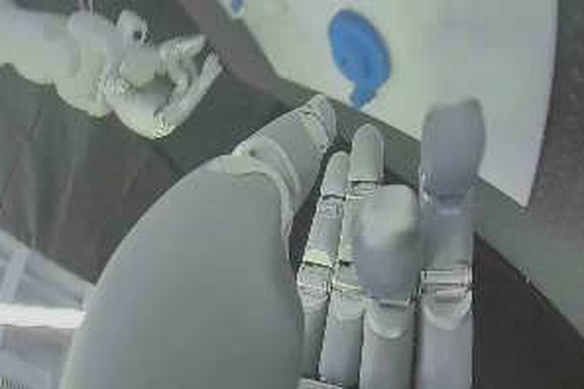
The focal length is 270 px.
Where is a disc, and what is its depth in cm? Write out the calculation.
Position in the image: (358, 54)
Opposite edges: (342, 13), (376, 88)
Apparent size = sqrt((376 - 342)^2 + (88 - 13)^2) = 82 px
True size: about 5.7 cm
Distance = focal length * true size / apparent size = 270 * 5.7 / 82 = 18.8 cm
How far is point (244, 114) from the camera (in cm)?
129.9
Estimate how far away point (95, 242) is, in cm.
118.2
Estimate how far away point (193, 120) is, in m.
1.21
